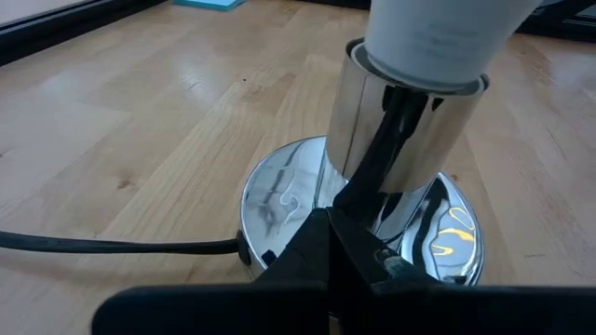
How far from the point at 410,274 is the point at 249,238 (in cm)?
6.1

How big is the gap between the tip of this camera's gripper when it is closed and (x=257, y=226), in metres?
0.03

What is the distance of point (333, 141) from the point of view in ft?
0.34

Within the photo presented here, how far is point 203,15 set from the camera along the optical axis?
36.4cm

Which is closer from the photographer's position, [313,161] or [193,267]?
[193,267]

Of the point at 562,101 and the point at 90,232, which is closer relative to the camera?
the point at 90,232

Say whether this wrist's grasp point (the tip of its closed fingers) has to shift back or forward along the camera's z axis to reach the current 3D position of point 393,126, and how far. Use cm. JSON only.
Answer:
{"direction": "back", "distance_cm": 2.6}

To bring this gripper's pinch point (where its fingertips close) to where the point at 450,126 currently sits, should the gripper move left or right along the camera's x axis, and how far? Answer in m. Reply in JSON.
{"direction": "right", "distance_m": 0.032}

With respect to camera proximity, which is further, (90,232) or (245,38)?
(245,38)

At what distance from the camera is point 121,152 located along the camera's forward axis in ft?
0.53

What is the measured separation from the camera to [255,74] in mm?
250

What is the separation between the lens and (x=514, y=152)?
193 mm

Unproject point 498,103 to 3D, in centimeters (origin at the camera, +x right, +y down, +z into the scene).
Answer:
(16.1, -5.4, 24.3)

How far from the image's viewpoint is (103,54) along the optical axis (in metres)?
0.26

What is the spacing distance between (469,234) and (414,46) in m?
0.08

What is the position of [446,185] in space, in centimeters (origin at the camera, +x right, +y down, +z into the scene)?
(6.5, 0.7, 13.4)

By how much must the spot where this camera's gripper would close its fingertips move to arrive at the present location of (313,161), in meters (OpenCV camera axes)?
(-0.004, -0.023, 0.026)

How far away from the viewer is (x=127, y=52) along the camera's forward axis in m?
0.26

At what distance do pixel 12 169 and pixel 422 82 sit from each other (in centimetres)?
18.4

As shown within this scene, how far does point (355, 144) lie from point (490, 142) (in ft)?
0.50

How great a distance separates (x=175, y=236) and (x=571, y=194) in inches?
8.19

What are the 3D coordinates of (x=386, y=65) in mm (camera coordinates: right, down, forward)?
(23, -28, 79)

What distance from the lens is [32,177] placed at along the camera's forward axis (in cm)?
14.2

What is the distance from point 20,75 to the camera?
0.714 feet

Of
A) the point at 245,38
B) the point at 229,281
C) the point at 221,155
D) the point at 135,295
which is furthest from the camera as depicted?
the point at 245,38

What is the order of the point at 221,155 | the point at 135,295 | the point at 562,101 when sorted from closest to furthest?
the point at 135,295, the point at 221,155, the point at 562,101

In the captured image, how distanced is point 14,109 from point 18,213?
9.9 cm
